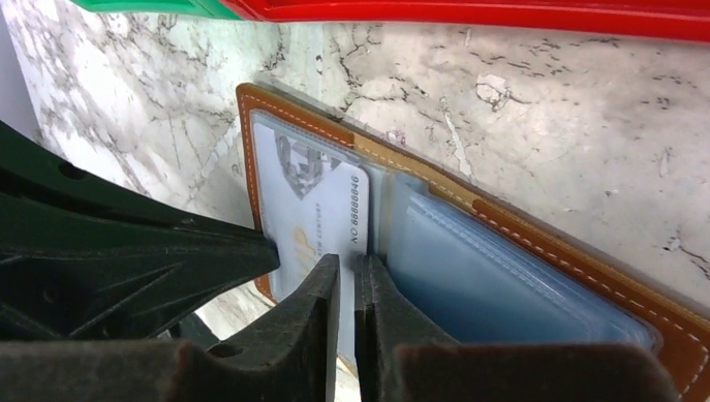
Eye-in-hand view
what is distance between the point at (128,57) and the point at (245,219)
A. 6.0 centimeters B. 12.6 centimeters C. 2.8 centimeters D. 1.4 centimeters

B

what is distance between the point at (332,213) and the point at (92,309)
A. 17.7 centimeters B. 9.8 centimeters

B

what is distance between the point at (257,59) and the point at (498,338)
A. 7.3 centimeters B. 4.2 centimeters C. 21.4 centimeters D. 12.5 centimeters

D

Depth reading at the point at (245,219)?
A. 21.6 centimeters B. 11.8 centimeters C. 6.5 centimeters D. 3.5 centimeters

A

